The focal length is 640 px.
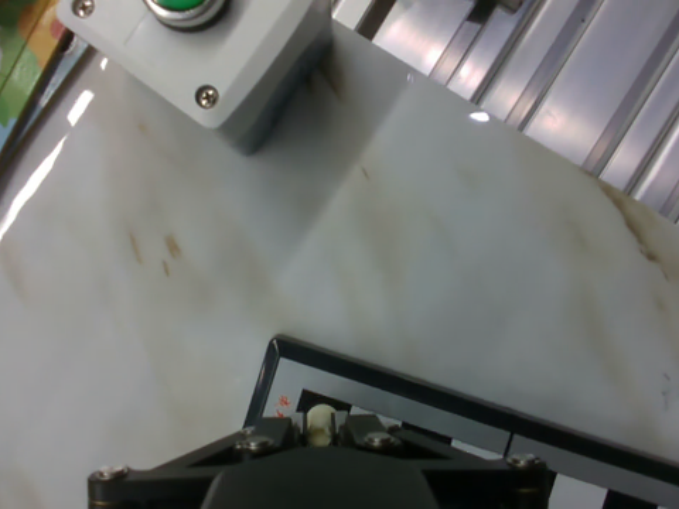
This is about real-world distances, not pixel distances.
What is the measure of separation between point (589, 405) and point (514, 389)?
0.111ft

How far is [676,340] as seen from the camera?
288 millimetres

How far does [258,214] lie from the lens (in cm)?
28.9

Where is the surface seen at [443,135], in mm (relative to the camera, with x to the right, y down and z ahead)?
(47, -54, 288)

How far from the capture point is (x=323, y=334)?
29.0cm

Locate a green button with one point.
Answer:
[178, 3]

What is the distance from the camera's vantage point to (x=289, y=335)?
0.952 ft

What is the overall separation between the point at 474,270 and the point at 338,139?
0.280 feet

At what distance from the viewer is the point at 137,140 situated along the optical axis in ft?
0.949

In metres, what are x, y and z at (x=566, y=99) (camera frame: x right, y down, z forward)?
(0.102, -0.070, 0.289)

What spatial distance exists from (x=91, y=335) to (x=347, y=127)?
150 millimetres

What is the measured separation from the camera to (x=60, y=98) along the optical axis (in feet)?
0.949

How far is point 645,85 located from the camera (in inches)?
11.38

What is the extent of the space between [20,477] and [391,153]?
225mm

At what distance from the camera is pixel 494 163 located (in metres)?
0.288
